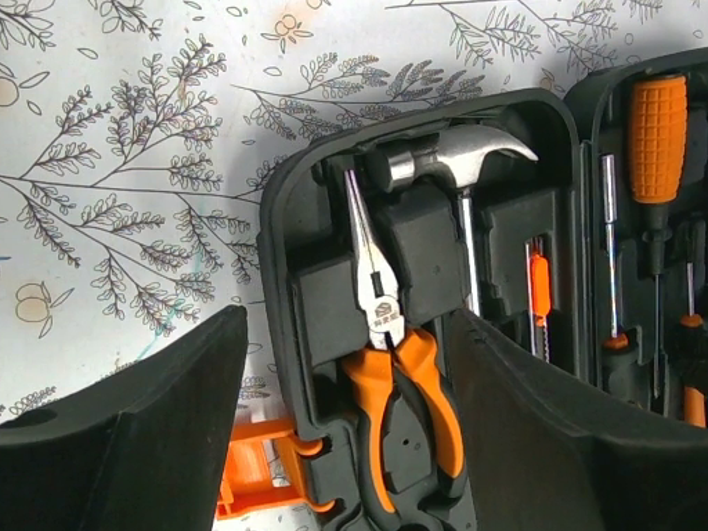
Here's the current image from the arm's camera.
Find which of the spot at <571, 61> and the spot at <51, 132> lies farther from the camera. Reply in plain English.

I'd go with the spot at <571, 61>.

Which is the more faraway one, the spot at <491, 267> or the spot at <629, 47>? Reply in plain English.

The spot at <629, 47> lies farther out.

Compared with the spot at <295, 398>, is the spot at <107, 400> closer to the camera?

yes

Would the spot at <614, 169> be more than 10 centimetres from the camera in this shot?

yes

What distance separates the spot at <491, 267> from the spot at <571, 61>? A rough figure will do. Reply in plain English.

Estimated: 12 centimetres.

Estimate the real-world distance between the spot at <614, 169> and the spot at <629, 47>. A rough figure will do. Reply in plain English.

Roughly 7 centimetres.

